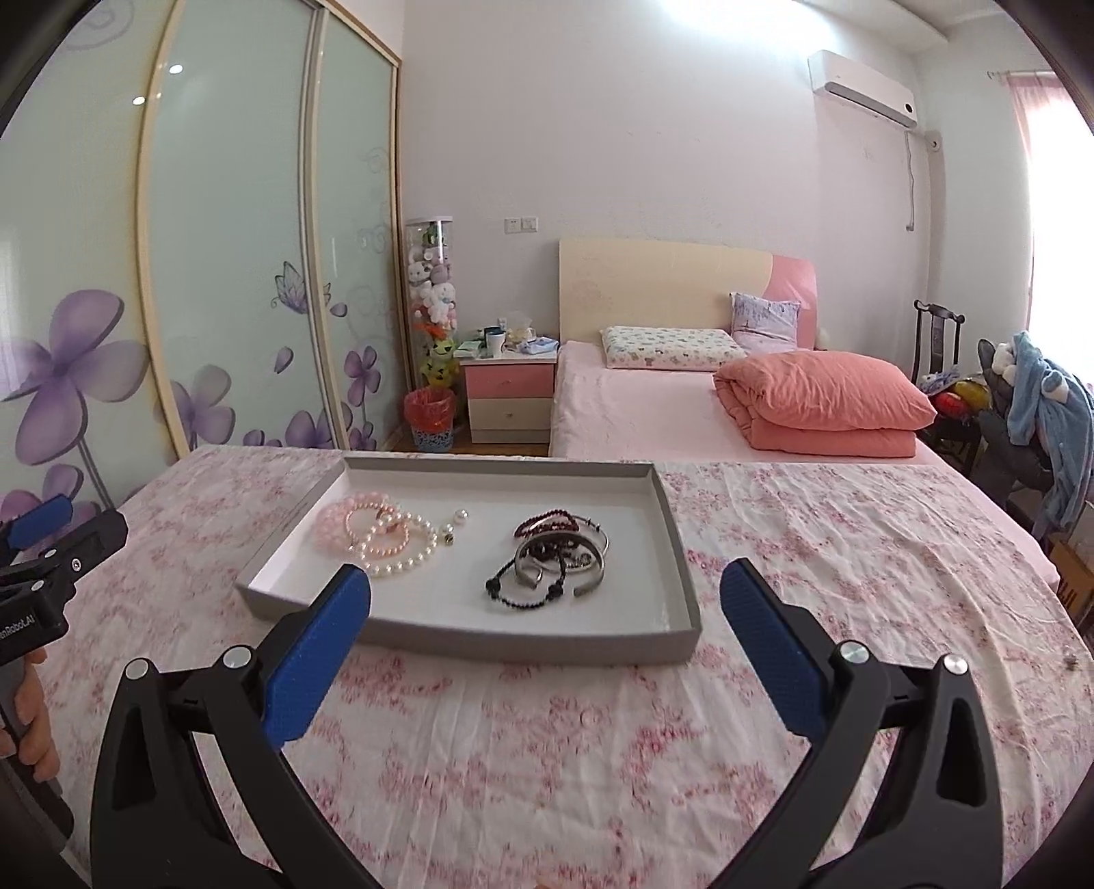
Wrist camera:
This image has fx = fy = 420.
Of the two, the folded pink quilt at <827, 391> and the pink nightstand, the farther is the pink nightstand.
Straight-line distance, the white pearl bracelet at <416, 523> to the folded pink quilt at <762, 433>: 42.6 inches.
